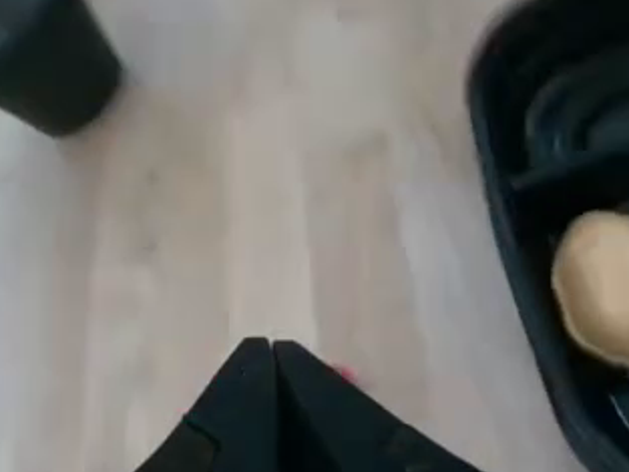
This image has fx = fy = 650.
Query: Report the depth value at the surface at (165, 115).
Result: 43.3 cm.
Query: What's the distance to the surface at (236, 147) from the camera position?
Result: 39.5 cm.
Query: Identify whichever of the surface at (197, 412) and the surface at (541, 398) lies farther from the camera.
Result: The surface at (541, 398).
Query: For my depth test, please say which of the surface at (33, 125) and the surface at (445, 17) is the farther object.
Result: The surface at (33, 125).
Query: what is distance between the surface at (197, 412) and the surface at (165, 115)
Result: 38.2 cm.
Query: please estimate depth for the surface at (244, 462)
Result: 6.4 cm.
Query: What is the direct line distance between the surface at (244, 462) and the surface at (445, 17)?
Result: 35.9 cm.
